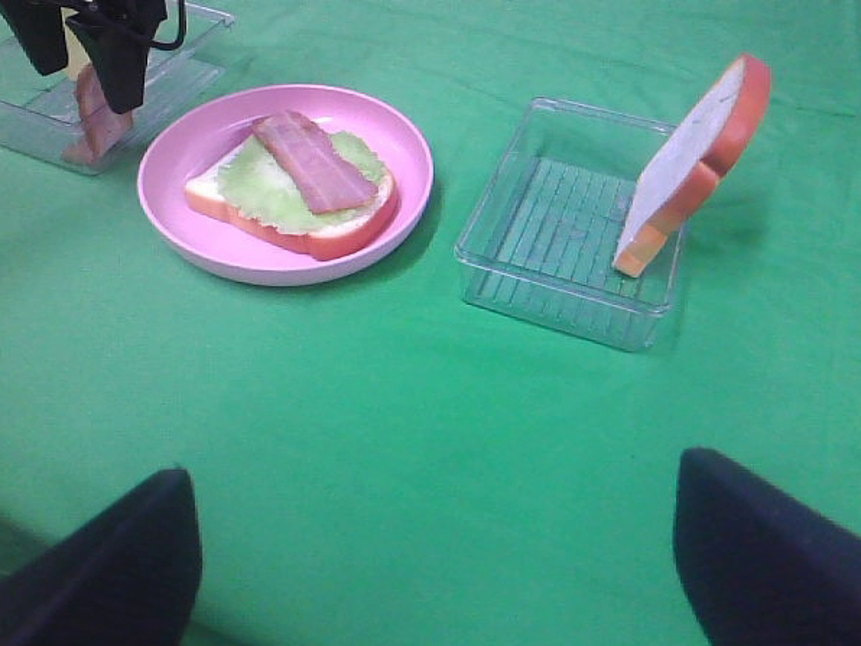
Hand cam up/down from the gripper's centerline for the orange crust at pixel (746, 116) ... up
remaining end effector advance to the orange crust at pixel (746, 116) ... 31.9 cm
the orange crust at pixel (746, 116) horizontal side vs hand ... right
